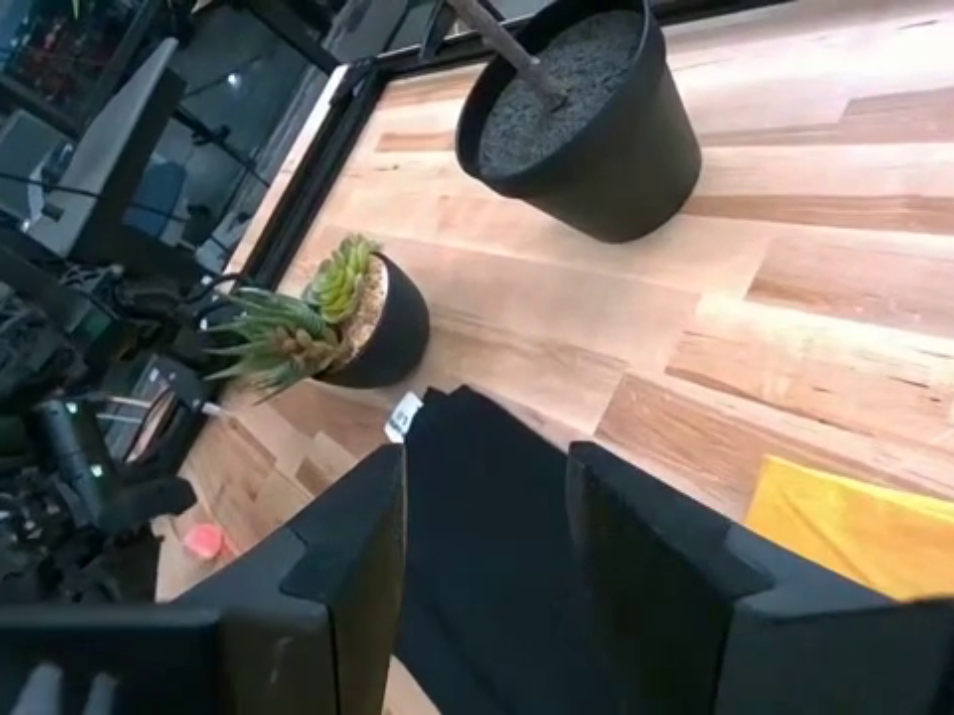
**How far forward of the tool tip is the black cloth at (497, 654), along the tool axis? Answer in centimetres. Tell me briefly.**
That'd be 14.8cm.

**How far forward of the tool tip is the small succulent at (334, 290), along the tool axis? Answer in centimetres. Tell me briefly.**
That'd be 34.5cm.

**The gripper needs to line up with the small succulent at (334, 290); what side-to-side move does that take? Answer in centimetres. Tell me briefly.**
About 8.1cm to the left, I think.

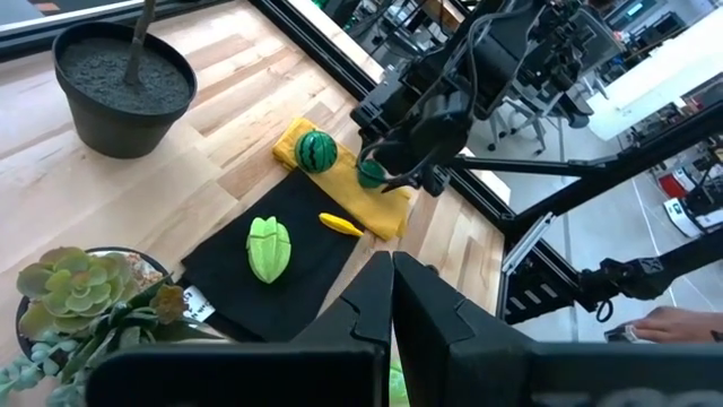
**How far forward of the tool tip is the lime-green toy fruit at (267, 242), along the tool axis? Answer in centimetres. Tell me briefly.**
That'd be 28.0cm.

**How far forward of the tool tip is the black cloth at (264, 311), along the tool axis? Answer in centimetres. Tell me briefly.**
That'd be 23.8cm.

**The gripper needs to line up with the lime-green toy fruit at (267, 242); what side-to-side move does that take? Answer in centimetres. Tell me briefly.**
About 12.1cm to the left, I think.

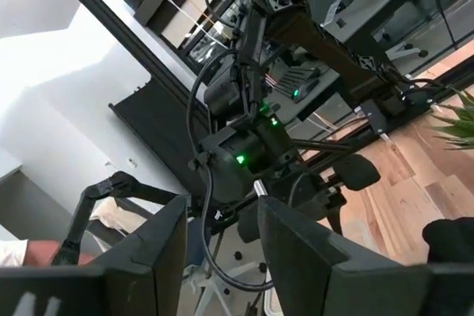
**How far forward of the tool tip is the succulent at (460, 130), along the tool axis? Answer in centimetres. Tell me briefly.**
That'd be 27.5cm.

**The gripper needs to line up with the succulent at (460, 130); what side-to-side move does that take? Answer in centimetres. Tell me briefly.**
About 34.0cm to the right, I think.

